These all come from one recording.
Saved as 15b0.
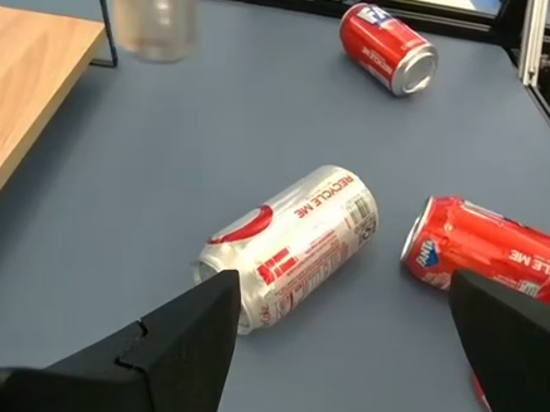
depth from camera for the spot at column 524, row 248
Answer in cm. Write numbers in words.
twenty-five centimetres
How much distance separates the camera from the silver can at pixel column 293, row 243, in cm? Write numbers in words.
twenty-four centimetres
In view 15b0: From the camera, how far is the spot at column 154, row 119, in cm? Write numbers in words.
thirty-nine centimetres
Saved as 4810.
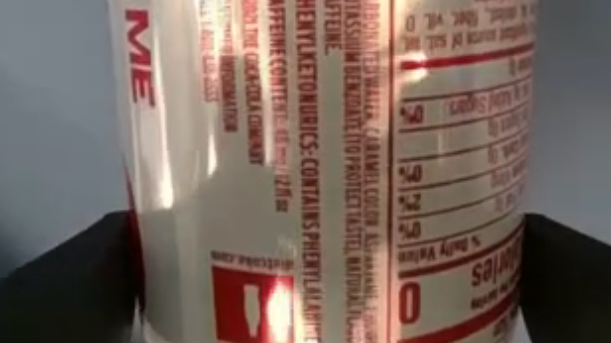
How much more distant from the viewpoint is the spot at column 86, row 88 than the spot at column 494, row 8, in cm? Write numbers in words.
eleven centimetres
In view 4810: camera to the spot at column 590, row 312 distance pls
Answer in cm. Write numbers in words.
nine centimetres
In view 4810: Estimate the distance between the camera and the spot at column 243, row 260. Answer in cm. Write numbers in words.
eight centimetres
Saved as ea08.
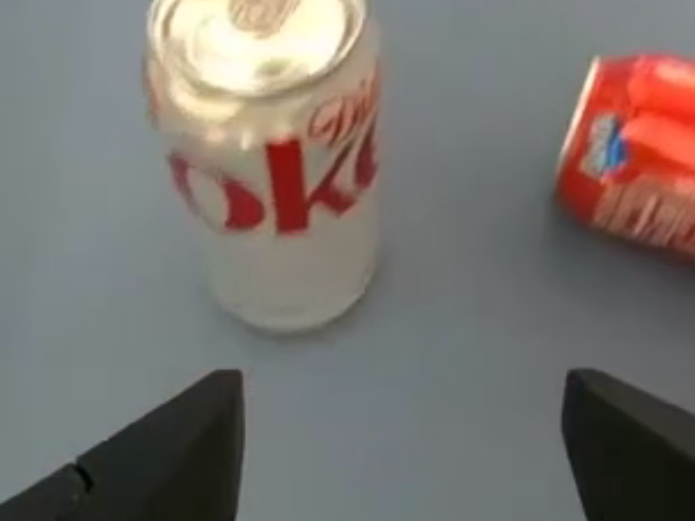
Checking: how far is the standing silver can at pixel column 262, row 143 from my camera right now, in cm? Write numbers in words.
eighteen centimetres
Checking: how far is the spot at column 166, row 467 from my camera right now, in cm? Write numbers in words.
seven centimetres
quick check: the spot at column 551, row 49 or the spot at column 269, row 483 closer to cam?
the spot at column 269, row 483
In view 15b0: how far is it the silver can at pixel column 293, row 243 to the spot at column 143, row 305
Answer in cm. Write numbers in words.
eleven centimetres
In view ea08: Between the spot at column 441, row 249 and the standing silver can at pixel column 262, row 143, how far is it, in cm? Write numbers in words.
thirteen centimetres
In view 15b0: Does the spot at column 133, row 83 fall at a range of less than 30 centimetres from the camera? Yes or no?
no
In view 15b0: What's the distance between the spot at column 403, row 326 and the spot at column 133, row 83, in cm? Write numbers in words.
thirty-five centimetres
